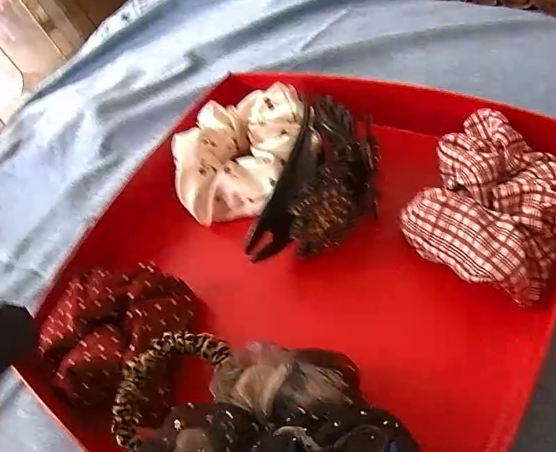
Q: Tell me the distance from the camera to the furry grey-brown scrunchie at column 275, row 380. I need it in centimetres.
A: 11.5
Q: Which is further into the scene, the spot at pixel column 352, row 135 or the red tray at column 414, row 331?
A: spot at pixel column 352, row 135
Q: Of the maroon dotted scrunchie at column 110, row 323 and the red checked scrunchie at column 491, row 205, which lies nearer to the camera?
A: red checked scrunchie
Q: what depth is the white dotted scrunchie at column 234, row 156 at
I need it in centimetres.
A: 23.8
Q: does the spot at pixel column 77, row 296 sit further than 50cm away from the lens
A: No.
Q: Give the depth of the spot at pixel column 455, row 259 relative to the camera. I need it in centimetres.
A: 15.3
